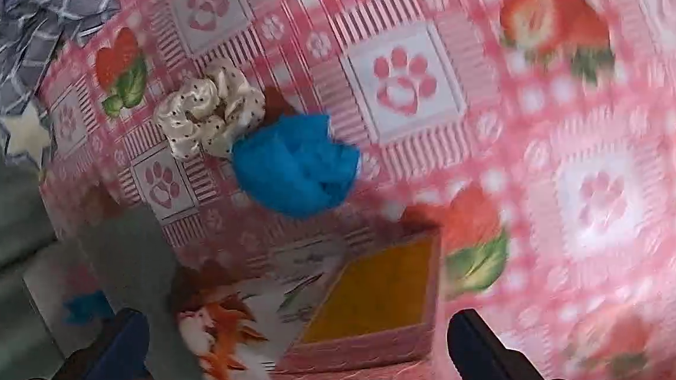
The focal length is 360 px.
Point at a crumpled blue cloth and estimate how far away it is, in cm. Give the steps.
Position in the image: (294, 172)
Edge pixels: (248, 195), (341, 142)
Span in the image = sqrt((341 - 248)^2 + (195 - 142)^2) = 107 px
Actual span ≈ 6.7 cm
Depth = focal length * actual span / span in the image = 360 * 6.7 / 107 = 22.5 cm
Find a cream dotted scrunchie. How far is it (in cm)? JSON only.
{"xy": [208, 113], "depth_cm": 25.3}
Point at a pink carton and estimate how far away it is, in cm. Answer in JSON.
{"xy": [370, 352], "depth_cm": 14.3}
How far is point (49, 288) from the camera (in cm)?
39.3
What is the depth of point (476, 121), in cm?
22.5
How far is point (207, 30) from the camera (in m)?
0.279
